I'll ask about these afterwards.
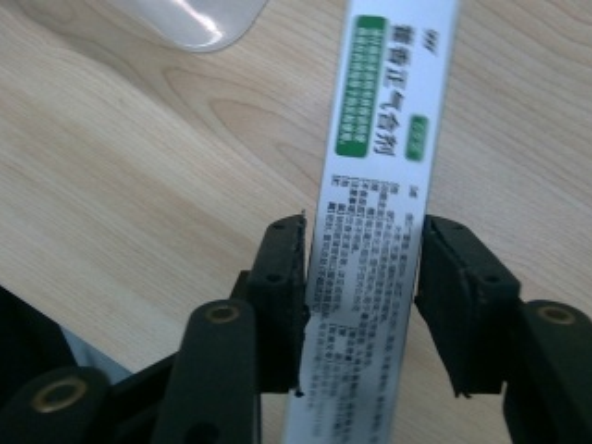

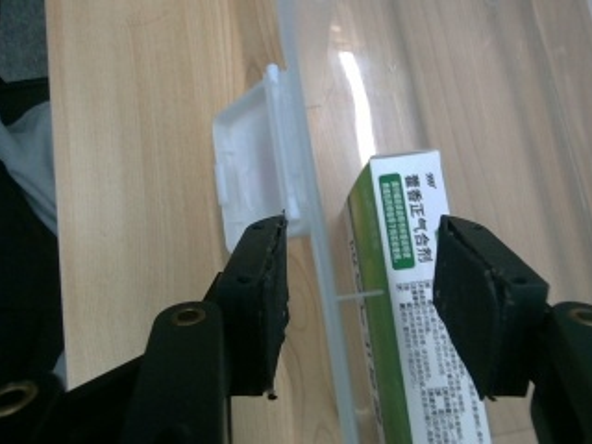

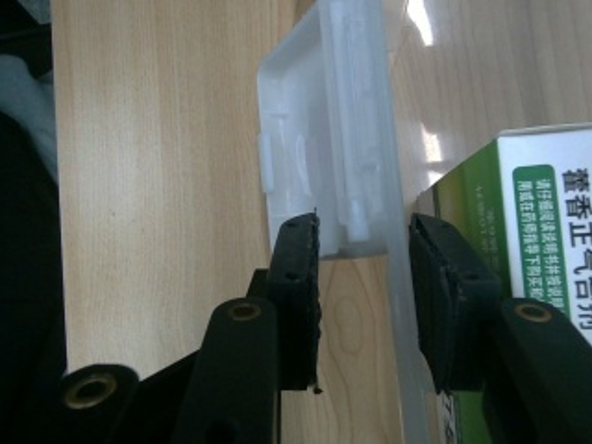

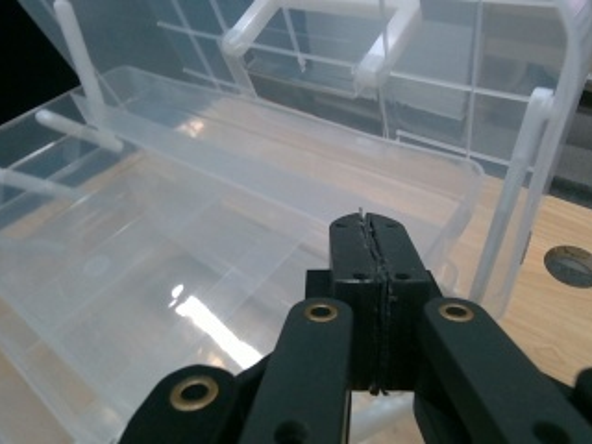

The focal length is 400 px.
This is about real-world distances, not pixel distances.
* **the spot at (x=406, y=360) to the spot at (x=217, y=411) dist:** 4 cm
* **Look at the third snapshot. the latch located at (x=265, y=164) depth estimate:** 13 cm
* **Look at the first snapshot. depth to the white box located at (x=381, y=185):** 10 cm
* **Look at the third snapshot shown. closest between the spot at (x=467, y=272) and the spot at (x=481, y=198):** The spot at (x=467, y=272)
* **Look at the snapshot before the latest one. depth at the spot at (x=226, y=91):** 19 cm
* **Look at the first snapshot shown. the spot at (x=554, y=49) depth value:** 18 cm
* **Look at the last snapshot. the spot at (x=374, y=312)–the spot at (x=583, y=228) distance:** 39 cm
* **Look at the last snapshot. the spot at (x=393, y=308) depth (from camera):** 8 cm
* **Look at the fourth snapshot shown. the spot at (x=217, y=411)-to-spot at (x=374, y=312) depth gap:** 3 cm
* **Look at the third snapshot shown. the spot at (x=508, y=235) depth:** 8 cm
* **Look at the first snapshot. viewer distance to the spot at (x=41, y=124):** 21 cm
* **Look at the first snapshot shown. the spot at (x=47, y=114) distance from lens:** 21 cm
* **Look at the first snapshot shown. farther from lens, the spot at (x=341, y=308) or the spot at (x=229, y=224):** The spot at (x=229, y=224)
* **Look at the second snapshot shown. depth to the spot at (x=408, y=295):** 14 cm
